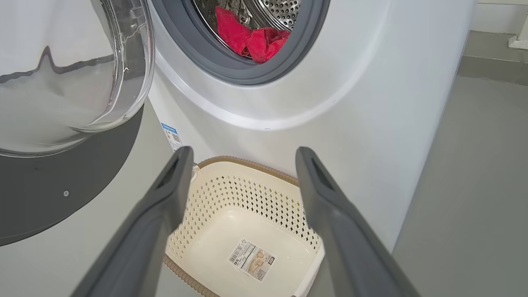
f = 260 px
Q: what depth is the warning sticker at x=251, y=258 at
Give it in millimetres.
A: 480 mm
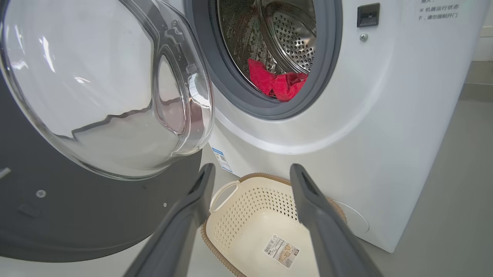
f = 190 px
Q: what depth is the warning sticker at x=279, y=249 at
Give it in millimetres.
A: 462 mm
